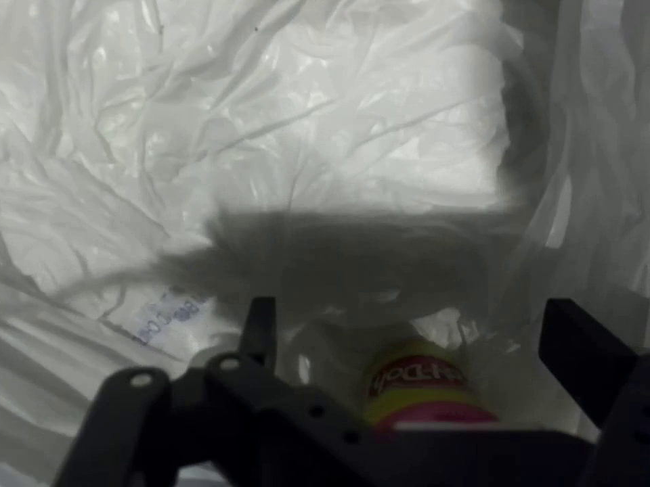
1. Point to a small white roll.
No small white roll visible.
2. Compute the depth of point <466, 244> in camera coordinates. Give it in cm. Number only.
18
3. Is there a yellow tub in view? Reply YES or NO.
YES.
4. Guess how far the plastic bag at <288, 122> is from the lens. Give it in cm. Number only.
17
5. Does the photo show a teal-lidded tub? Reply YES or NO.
NO.
